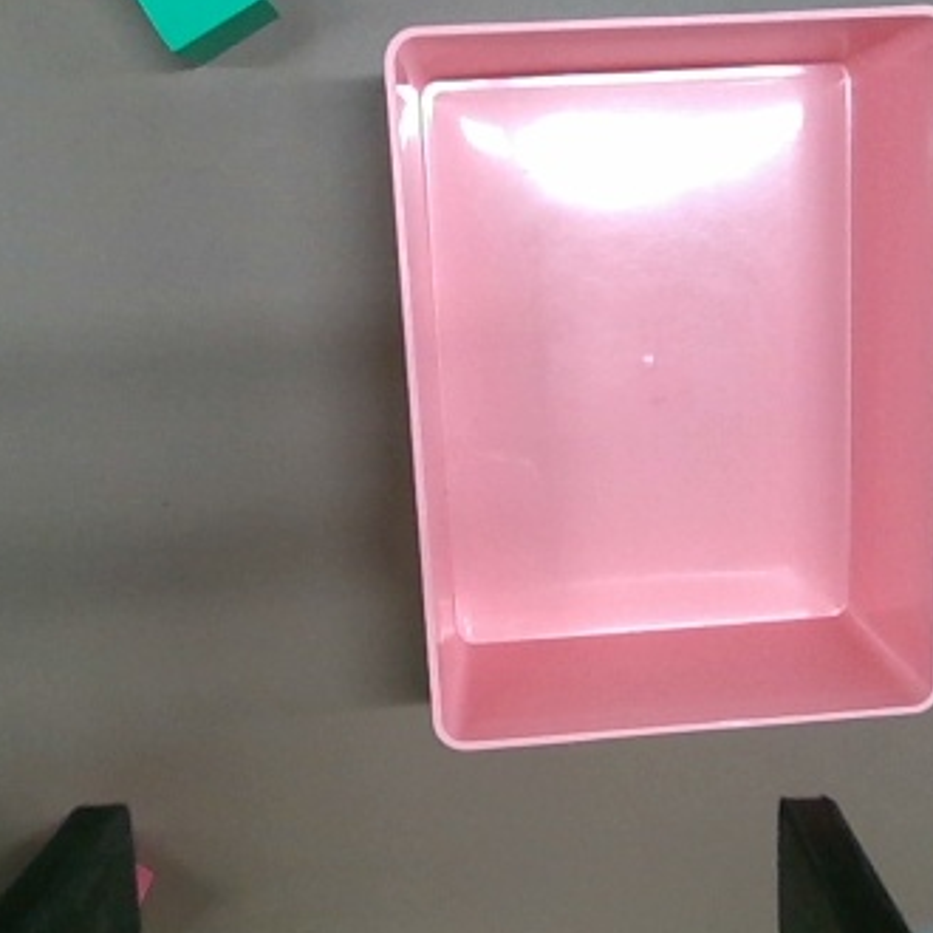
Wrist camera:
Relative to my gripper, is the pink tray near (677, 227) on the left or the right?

right

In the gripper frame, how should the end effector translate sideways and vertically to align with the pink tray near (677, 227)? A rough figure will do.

4 in to the right, then 4 in up

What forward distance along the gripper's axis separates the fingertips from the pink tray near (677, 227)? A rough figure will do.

roughly 16 in

